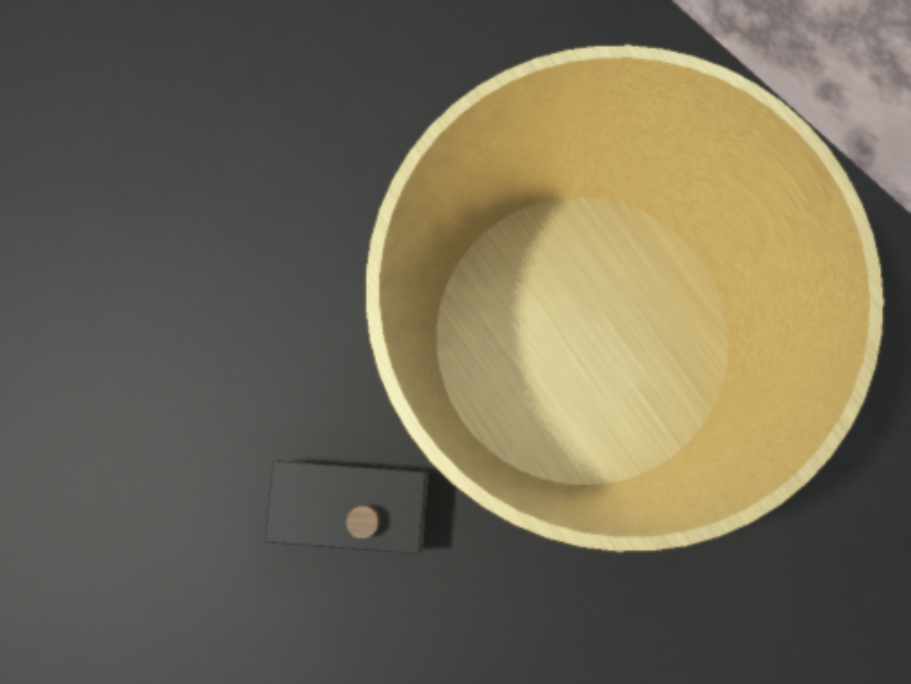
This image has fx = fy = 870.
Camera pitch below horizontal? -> Approx. 81 deg
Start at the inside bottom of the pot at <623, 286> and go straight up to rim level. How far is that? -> Approx. 0.101 metres
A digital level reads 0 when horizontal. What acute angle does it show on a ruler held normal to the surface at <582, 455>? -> Approx. 90 deg
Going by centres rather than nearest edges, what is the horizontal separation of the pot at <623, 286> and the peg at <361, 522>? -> Approx. 0.119 metres
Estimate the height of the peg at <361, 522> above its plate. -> Approx. 0.009 metres
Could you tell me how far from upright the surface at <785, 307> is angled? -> Approx. 10 deg
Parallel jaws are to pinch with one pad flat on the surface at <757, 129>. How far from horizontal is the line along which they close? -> Approx. 4 deg
